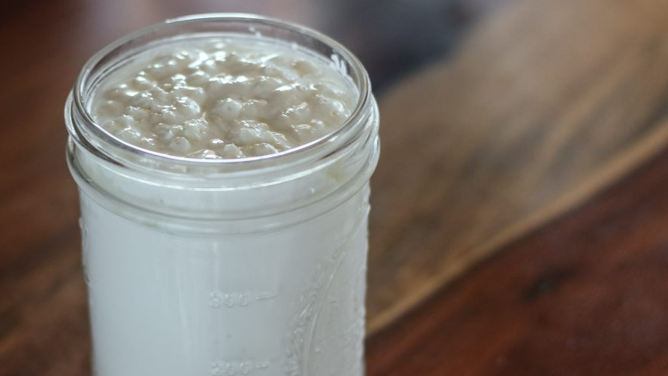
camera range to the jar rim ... 44.7cm
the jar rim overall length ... 8.7cm
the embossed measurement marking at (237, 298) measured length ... 2.0cm
